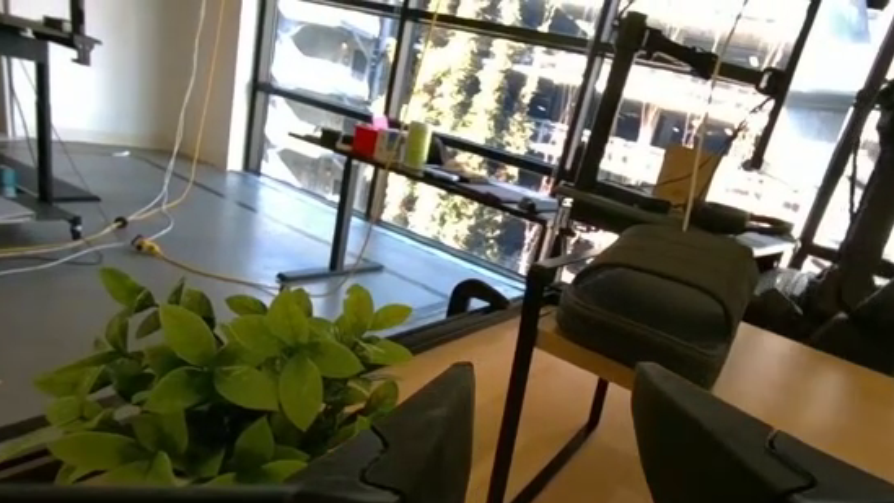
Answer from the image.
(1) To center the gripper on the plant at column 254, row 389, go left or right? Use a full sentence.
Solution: To grasp the plant at column 254, row 389, the jaws have to slide left.
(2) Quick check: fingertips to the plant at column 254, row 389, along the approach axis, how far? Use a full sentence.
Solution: In the gripper's forward direction, the gap from the tips to the plant at column 254, row 389 measures 74 millimeters.
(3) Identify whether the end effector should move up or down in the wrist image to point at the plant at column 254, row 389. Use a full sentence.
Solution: In the gripper's camera frame, the direction toward the plant at column 254, row 389 is down.
